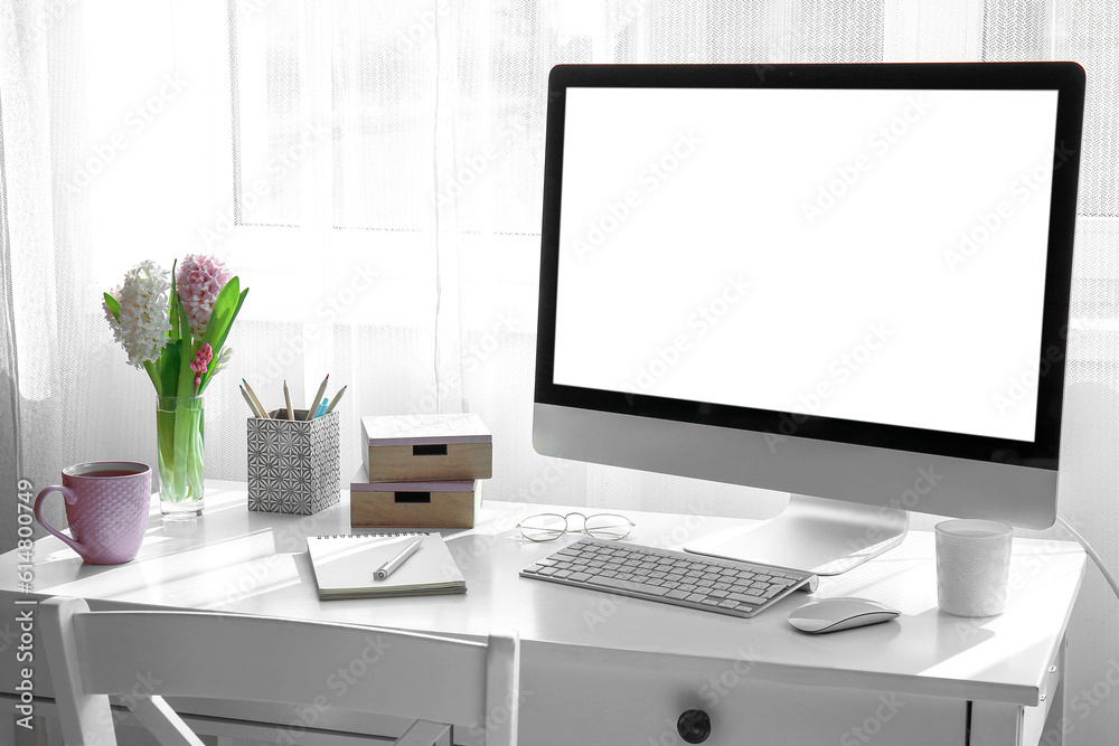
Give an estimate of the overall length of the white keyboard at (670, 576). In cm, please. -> About 29.6 centimeters.
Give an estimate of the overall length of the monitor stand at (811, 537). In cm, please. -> About 24.2 centimeters.
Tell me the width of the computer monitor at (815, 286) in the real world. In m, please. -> It measures about 0.543 meters.
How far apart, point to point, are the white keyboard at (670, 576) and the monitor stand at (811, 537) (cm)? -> It comes to 19.3 centimeters.
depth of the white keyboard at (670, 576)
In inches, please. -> Roughly 67.4 inches.
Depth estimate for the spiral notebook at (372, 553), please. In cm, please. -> Close to 178.5 centimeters.
